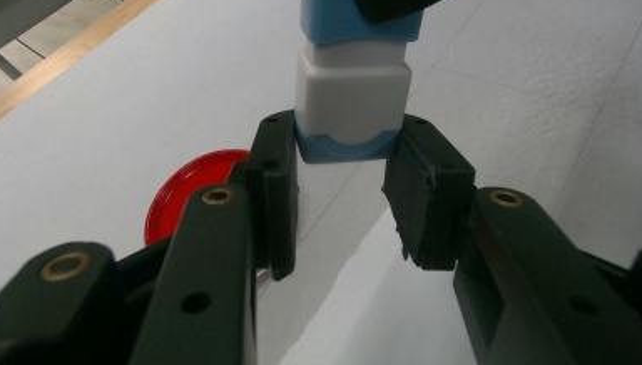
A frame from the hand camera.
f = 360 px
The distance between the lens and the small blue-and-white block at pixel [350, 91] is 9.8 cm.
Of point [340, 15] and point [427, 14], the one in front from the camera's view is point [340, 15].
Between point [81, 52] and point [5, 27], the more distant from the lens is point [5, 27].
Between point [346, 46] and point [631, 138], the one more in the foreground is point [346, 46].
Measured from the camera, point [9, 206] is 24.1 cm away.
